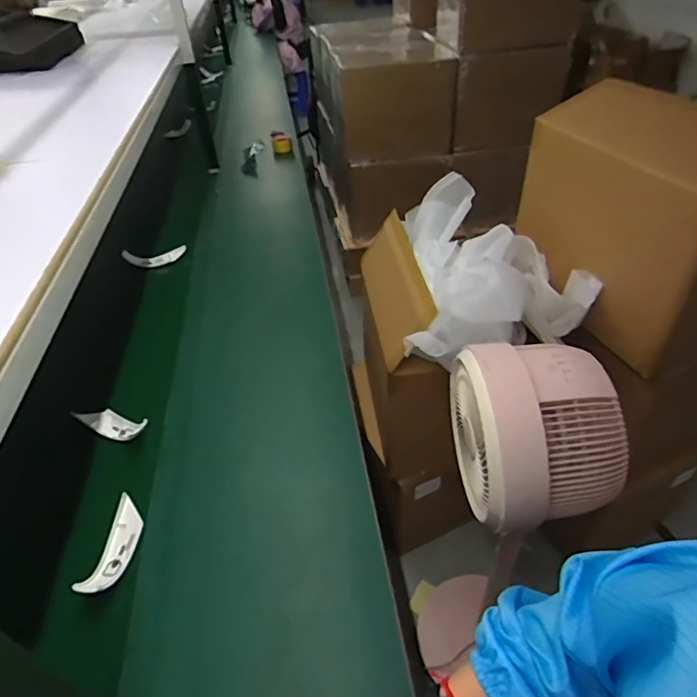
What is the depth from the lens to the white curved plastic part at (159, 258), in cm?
159.5
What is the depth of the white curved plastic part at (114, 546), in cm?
84.3
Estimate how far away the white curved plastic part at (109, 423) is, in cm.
106.2
